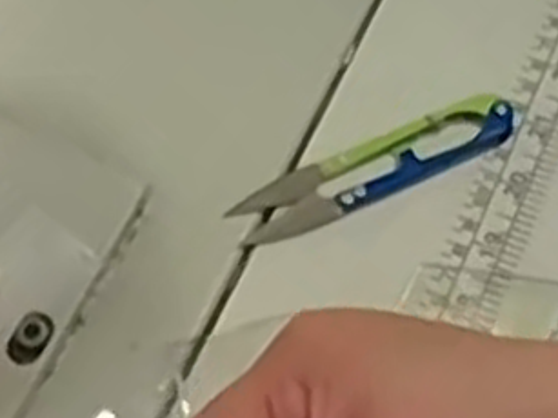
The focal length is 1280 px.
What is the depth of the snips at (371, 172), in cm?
45.0
